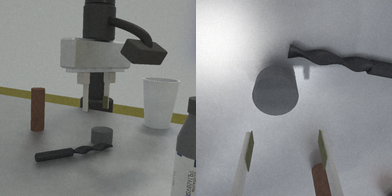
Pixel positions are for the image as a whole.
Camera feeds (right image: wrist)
### how far to the drill bit from the fingertips
[A] 8 inches [B] 2 inches [C] 5 inches [D] 3 inches
D

